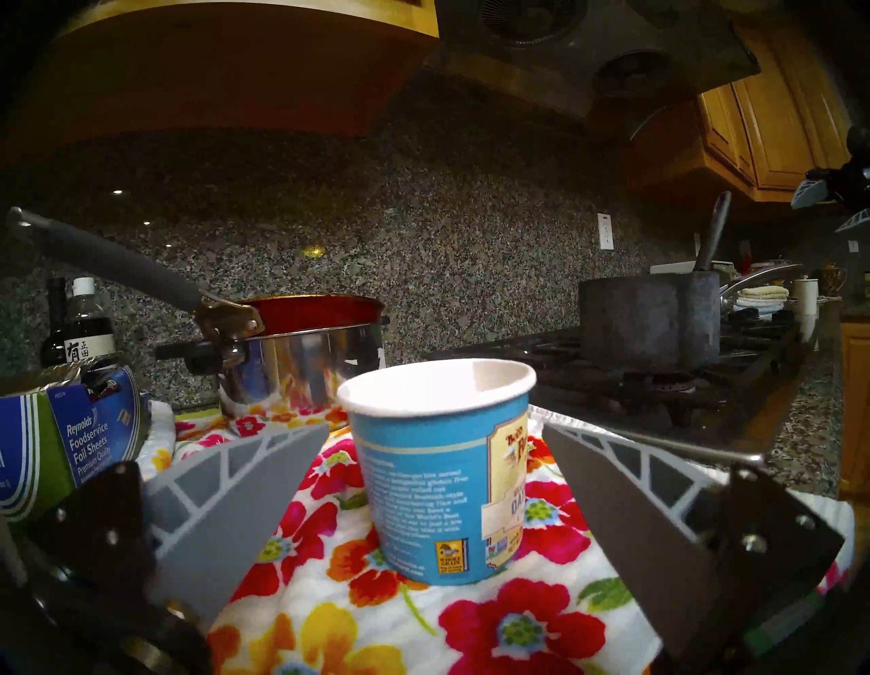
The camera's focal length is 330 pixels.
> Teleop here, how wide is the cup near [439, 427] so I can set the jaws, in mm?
66 millimetres.
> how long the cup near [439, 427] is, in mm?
109 millimetres.
